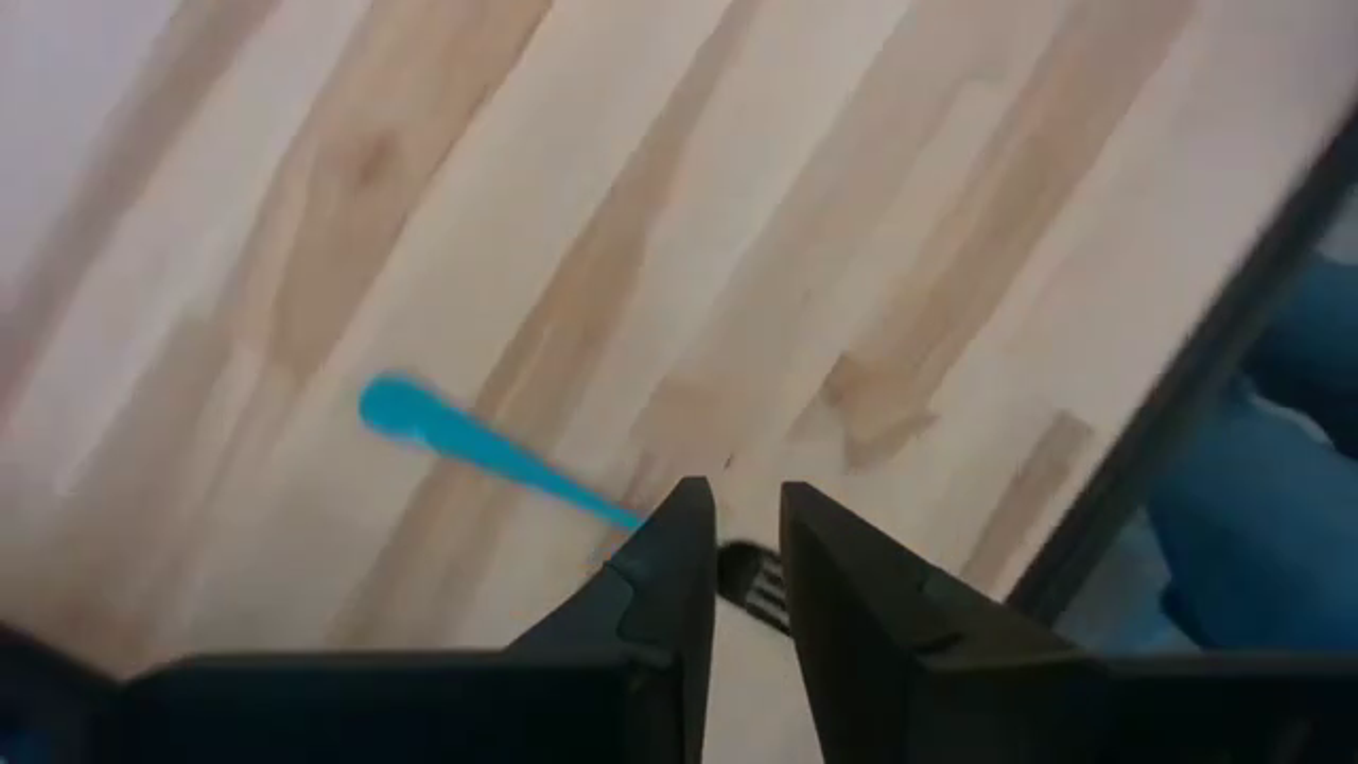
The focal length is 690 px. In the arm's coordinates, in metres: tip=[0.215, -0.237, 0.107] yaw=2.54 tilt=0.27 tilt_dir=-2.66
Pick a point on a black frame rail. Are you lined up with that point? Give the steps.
Black frame rail: at (1250, 298)
Spot straight below the gripper: (674, 408)
Error right in the image ≈ 0.192 m
Error up in the image ≈ 0.035 m
Image right, in the arm's axes = (cos(yaw), sin(yaw)) = (cos(2.54), sin(2.54)) = (-0.824, 0.566)
Image up, in the arm's axes = (-sin(yaw), cos(yaw)) = (-0.566, -0.824)
Move = error right × image right + error up × image up = 0.192 × (-0.824, 0.566) + 0.035 × (-0.566, -0.824) = (-0.178, 0.080) m
Target = tip + move = (0.215, -0.237) + (-0.178, 0.080) = (0.037, -0.157) m
Length of the move = √((-0.178)² + 0.080²) = 0.195 m
Lined up (within 0.02 m)? 0.195 ≥ 0.02, so no
